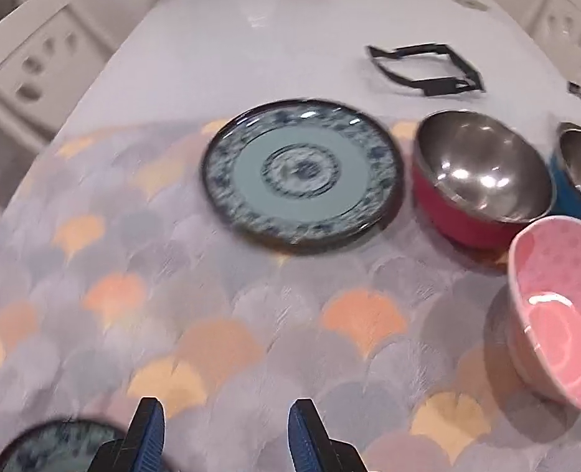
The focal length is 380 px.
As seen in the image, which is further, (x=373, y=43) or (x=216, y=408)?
(x=373, y=43)

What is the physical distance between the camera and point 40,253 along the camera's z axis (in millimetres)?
312

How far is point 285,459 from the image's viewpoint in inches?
8.05

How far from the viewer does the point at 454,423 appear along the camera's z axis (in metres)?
0.211

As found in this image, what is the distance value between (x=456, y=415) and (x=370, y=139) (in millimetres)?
243

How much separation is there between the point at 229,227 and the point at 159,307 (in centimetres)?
8.6

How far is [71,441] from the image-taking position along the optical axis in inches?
7.52

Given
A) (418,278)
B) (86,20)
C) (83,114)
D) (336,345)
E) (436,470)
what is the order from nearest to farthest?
(436,470) < (336,345) < (418,278) < (83,114) < (86,20)

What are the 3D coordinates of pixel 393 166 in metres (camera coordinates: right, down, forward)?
(0.089, -0.062, 0.322)

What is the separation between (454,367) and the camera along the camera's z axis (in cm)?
23.3

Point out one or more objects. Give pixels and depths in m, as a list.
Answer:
- red steel-lined bowl (479,183): 0.297 m

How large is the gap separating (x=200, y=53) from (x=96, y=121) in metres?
0.191

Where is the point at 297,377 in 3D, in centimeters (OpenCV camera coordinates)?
(0.6, 9.0, 23.6)

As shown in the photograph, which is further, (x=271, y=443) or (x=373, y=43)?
(x=373, y=43)

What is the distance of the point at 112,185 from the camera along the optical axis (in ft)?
1.165

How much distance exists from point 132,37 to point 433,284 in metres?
0.683

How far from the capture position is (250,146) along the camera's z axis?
35.9cm

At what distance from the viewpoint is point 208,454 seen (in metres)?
0.207
